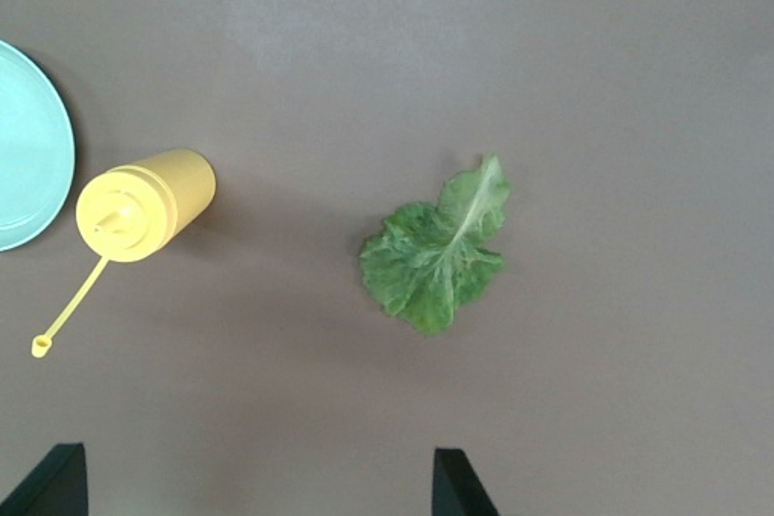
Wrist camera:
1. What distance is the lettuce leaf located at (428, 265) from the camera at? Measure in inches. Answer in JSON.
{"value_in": 21.2}
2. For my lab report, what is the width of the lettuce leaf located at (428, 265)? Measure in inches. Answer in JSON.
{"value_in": 4.0}
